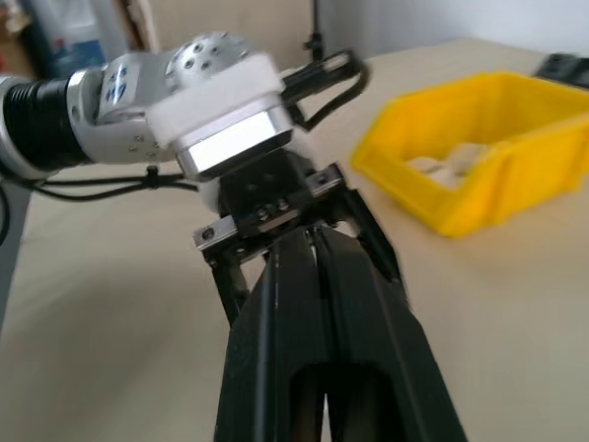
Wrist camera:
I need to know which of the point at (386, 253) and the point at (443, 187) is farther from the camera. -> the point at (443, 187)
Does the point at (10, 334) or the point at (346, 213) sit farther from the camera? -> the point at (10, 334)
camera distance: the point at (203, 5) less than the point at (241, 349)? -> no
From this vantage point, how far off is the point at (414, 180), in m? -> 0.308 m
